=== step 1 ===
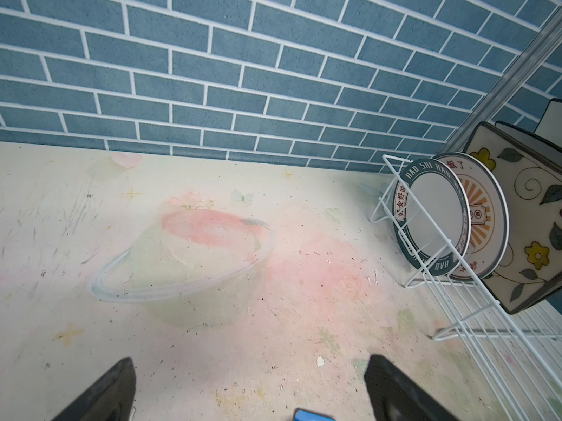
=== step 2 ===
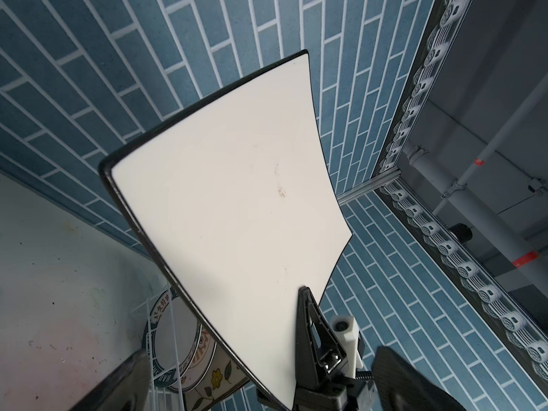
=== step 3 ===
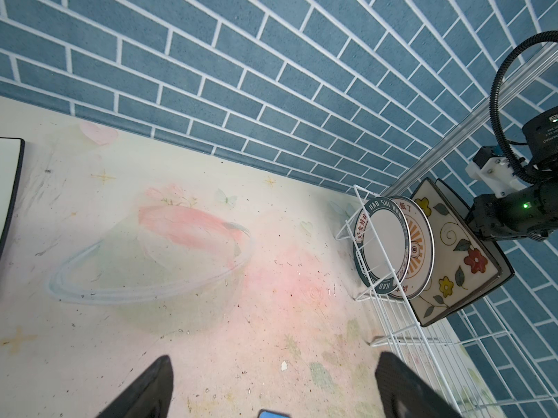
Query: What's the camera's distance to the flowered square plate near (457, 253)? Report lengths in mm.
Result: around 411 mm
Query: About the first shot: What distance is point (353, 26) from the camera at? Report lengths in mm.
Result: around 467 mm
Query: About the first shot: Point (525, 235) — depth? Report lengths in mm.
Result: around 381 mm
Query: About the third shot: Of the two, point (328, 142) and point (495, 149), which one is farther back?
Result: point (328, 142)
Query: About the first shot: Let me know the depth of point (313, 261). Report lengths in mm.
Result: around 400 mm
